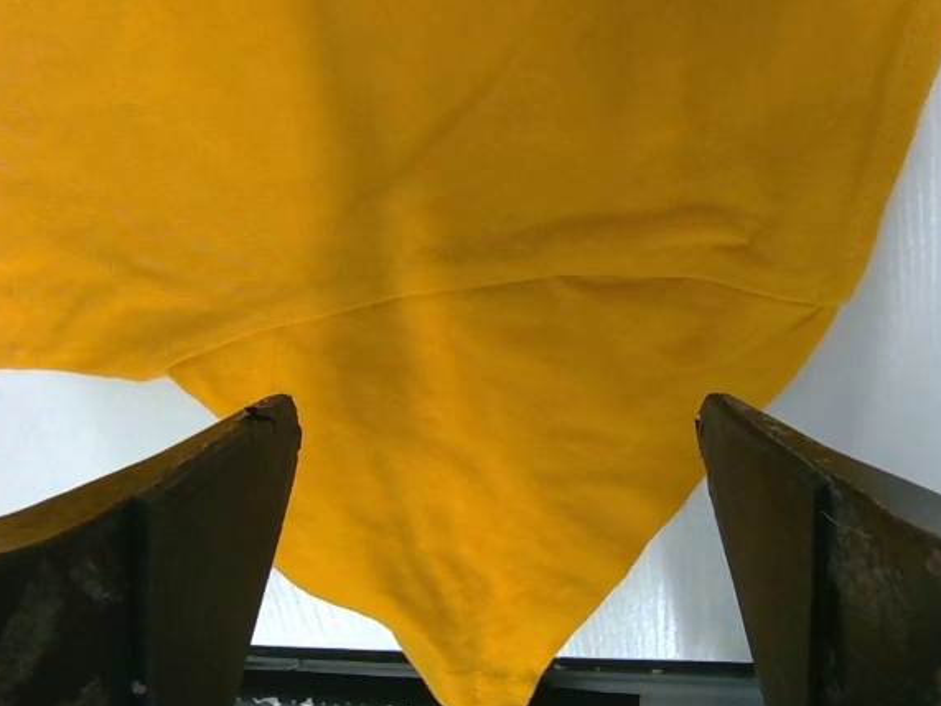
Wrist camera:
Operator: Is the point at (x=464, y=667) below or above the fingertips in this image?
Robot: Below.
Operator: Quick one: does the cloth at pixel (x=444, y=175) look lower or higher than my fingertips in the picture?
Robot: Higher.
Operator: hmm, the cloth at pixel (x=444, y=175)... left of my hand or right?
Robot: Left.
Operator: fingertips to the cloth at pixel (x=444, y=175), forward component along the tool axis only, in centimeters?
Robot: Around 7.4 centimeters.
